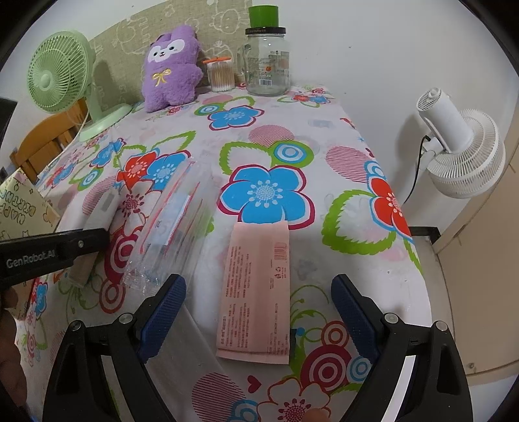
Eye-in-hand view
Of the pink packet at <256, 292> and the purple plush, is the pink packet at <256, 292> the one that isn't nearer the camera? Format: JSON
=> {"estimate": "no"}
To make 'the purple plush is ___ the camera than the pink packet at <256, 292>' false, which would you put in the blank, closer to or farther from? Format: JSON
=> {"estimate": "closer to"}
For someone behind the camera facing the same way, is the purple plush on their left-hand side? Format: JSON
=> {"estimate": "yes"}
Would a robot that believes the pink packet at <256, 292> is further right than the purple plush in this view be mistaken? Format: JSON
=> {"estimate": "no"}
